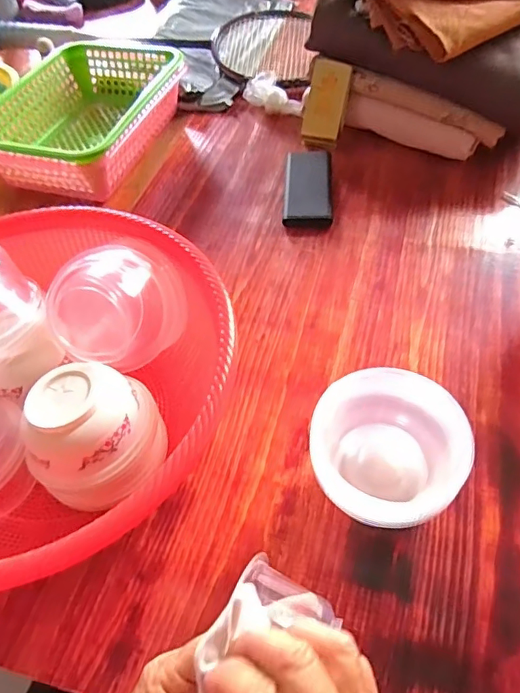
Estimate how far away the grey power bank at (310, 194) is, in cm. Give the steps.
Edges: (308, 150), (308, 228)
Actual span ≈ 10.4 cm
Span in the image = 228 - 150 = 78 px
Focal length ≈ 510 px
Distance = focal length · actual span / span in the image = 510 · 10.4 / 78 = 68.0 cm
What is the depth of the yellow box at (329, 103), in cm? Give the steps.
Edges: (334, 60), (316, 147)
Actual span ≈ 12.8 cm
Span in the image = √((334 - 316)² + (147 - 60)²) = 89 px
Distance = focal length · actual span / span in the image = 510 · 12.8 / 89 = 73.3 cm
